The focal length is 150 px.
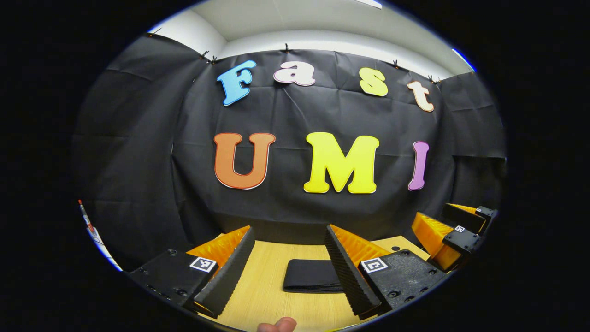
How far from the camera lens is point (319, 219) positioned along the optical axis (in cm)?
62.8

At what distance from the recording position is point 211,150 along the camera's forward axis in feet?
2.125

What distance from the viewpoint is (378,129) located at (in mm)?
580

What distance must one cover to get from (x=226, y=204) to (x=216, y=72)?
2.874 ft

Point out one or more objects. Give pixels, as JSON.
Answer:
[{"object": "table", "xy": [258, 299]}, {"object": "jeans", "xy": [309, 282]}]

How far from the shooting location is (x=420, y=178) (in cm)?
55.9

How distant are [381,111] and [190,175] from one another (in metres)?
1.013

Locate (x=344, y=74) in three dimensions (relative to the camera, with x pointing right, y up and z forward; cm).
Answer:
(25.7, 56.0, 58.6)

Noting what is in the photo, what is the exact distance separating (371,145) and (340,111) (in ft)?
0.719

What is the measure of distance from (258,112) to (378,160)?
0.600 meters

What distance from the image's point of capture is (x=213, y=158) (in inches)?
25.54

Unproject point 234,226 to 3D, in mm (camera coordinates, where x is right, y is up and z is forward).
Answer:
(-304, -326, 656)

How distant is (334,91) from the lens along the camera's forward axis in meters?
0.595

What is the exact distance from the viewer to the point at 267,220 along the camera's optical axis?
64.3 cm

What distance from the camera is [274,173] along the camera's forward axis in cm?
62.9
